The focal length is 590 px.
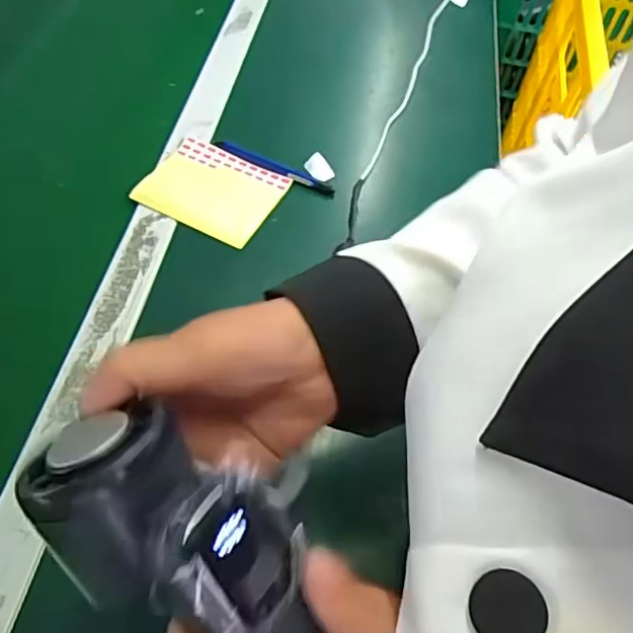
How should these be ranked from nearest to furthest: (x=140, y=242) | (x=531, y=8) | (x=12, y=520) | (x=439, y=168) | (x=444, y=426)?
(x=444, y=426) < (x=12, y=520) < (x=140, y=242) < (x=439, y=168) < (x=531, y=8)

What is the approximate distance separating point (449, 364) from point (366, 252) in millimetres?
113

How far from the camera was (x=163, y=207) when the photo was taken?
0.532m

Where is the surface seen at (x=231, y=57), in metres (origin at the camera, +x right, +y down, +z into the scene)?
(-0.098, -0.300, 0.662)

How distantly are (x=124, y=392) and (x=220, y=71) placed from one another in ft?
1.720

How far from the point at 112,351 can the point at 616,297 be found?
0.576 feet

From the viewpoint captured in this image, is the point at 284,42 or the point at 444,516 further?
the point at 284,42

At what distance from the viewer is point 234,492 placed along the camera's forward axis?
0.190 meters

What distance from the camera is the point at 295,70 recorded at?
0.654 metres

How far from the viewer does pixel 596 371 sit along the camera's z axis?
145 millimetres

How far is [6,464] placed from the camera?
777 mm

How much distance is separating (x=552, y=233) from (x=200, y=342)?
13.7cm

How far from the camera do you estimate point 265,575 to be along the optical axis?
18.3cm

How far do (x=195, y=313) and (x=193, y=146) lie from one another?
20.0 cm

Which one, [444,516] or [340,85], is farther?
[340,85]

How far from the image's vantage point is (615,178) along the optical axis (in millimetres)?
169

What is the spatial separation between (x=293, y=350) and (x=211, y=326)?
0.120ft

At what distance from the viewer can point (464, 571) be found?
16.3 cm

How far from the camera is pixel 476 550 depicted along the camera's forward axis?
0.163 m

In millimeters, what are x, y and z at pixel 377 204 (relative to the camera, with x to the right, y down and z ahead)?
(77, -143, 737)

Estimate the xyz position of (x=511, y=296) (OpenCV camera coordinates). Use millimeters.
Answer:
(60, -6, 181)

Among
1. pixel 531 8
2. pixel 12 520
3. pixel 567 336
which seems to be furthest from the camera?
pixel 531 8

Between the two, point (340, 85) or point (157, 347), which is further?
point (340, 85)
